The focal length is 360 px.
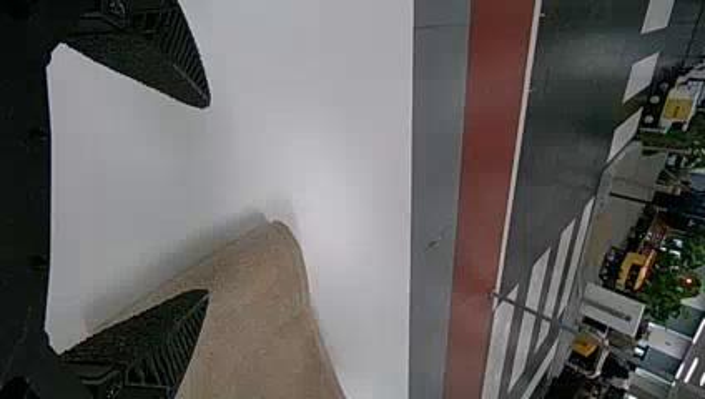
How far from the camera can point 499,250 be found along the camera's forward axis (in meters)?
3.237

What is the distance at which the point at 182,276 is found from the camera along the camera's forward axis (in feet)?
0.944

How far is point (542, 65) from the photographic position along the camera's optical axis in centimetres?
278.8

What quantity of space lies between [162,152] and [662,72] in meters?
9.986

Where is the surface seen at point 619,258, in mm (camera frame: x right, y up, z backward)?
(5927, -1347, -7922)

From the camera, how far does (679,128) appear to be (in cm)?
682.0

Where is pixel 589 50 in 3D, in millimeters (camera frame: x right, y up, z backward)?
(2341, 1458, -3523)

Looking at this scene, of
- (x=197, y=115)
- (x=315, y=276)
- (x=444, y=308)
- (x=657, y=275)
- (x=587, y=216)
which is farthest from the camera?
(x=657, y=275)

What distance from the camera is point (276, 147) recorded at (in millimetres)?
324

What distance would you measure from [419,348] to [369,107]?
2.544 metres

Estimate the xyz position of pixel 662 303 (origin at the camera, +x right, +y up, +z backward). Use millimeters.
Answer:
(6711, -2285, -7717)

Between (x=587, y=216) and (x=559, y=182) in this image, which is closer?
(x=559, y=182)

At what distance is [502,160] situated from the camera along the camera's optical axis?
2723 mm

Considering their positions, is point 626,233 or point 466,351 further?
point 626,233

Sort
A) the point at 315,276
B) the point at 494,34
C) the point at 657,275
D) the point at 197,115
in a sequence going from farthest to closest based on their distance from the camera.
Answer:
1. the point at 657,275
2. the point at 494,34
3. the point at 315,276
4. the point at 197,115

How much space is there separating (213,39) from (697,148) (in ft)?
29.594

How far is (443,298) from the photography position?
103.79 inches

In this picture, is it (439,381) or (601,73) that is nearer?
(439,381)

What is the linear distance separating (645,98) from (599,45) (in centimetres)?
429.0

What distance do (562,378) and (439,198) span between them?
8.104 m

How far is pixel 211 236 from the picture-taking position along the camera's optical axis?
0.305 meters

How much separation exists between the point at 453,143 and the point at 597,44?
2779mm

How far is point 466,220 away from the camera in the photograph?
2.547 metres
